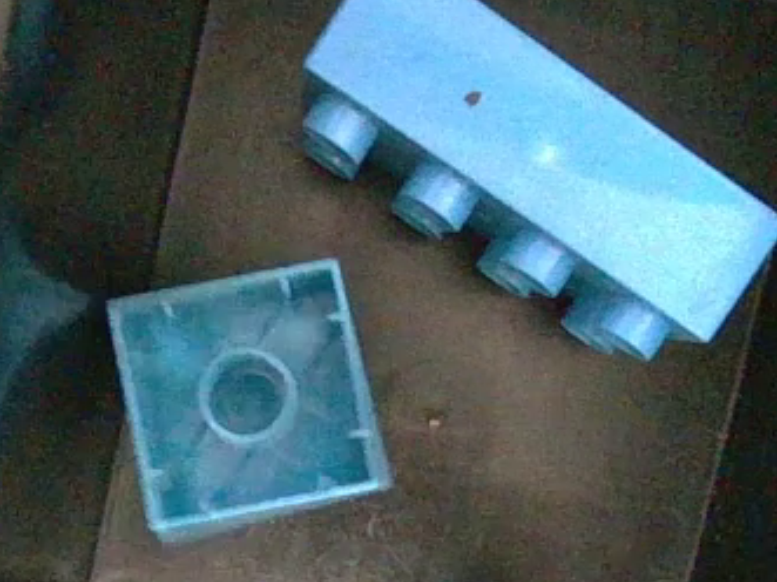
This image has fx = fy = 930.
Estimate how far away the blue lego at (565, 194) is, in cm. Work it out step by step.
Real size ≈ 6.3 cm
Edge pixels: (325, 30), (732, 308)
Apparent size = √((732 - 325)² + (308 - 30)²) = 493 px
Depth = focal length × real size / apparent size = 930 × 6.3 / 493 = 11.9 cm
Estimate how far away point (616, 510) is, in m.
0.152
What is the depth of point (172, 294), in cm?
12.1
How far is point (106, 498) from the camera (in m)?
0.148
